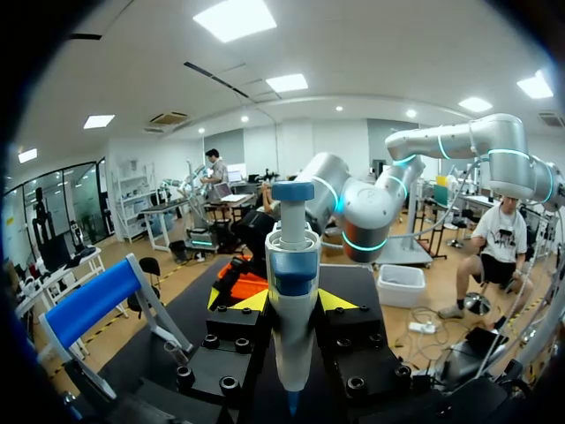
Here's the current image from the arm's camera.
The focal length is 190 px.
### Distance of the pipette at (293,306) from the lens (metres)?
0.09

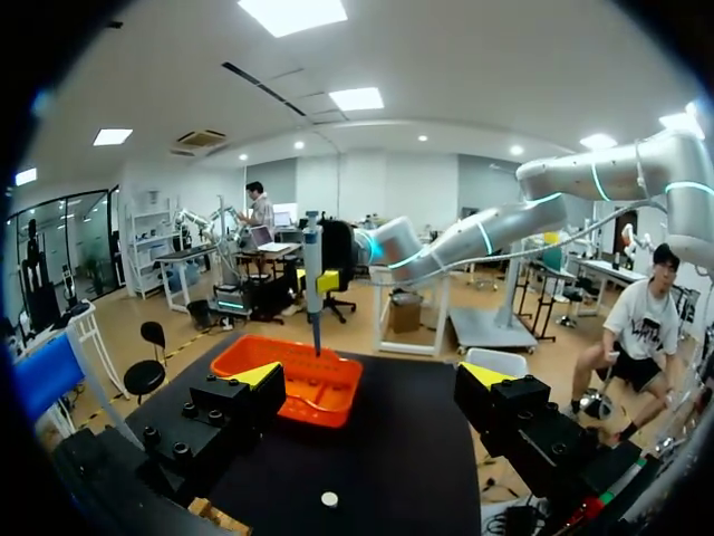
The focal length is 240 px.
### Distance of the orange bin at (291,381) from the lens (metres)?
0.49

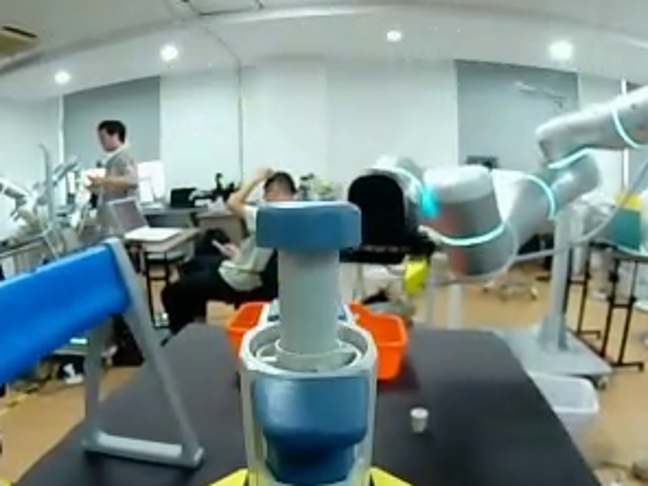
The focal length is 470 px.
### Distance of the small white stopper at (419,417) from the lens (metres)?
0.57

